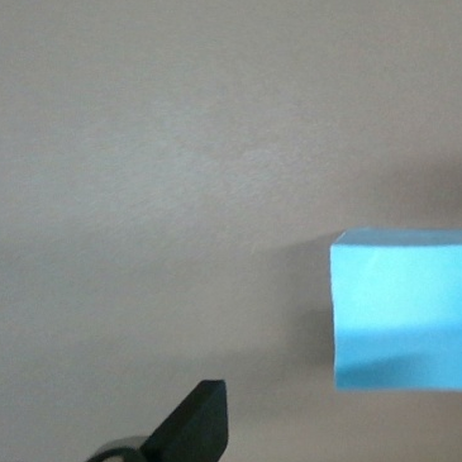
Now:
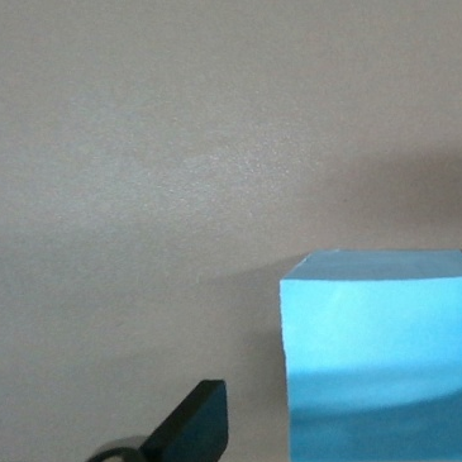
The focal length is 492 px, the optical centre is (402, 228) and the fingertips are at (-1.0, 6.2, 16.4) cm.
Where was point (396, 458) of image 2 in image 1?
[419, 386]
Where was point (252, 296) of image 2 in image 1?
[298, 266]
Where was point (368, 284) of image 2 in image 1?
[398, 249]
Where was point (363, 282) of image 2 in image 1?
[394, 248]
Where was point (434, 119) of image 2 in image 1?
[448, 122]
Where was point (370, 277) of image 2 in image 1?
[399, 244]
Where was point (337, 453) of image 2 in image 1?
[373, 381]
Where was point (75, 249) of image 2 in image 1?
[153, 226]
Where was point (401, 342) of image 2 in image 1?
[422, 296]
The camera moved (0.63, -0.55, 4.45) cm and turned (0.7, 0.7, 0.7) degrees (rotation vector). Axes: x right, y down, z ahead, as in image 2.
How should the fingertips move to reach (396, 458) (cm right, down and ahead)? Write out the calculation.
Same point in image 1: (419, 386)
Lens distortion: small
Without the rotation = (419, 386) rotated by (-0.7, -0.7, -0.7) degrees = (415, 392)
Disparity in y = 392 − 458 = -66 px
Pixels from centre = 392 − 228 = 164 px
Depth = (focal length × move down − pixels from centre × move ahead) / disparity = (492 × (-0.55) − 164 × 4.45) / (-66) = (-270.6 − 729.8) / (-66) = -1000.4 / (-66) = 15.2 cm
Right of the camera = (x − centre x) × depth / focal length = (396 − 402) × 15.2 / 492 = -0.2 cm
Down from the camera = (y − centre y) × depth / focal length = (458 − 228) × 15.2 / 492 = 7.1 cm
From the fingertips = (right, down, depth) − fingertips = (-0.2, 7.1, 15.2) − (-1.0, 6.2, 16.4) = (0.8, 0.9, -1.2) cm
Is that point where the fingertips would close? yes
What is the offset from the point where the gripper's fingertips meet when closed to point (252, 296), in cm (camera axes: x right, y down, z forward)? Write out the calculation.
Same point in image 1: (298, 266)
Lens distortion: small
Without the rotation = (298, 266) rotated by (-0.7, -0.7, -0.7) degrees = (292, 273)
Disparity in x = 292 − 252 = 40 px
Pixels from centre = 292 − 402 = -110 px
Depth = (focal length × move right − pixels from centre × move ahead) / disparity = (492 × 0.63 − (-110) × 4.45) / 40 = (309.96 − (-489.5)) / 40 = 799.46 / 40 = 20.0 cm
Right of the camera = (x − centre x) × depth / focal length = (252 − 402) × 20.0 / 492 = -6.1 cm
Down from the camera = (y − centre y) × depth / focal length = (296 − 228) × 20.0 / 492 = 2.8 cm
From the fingertips = (right, down, depth) − fingertips = (-6.1, 2.8, 20.0) − (-1.0, 6.2, 16.4) = (-5.1, -3.4, 3.6) cm
Is that point where the fingertips would close? no
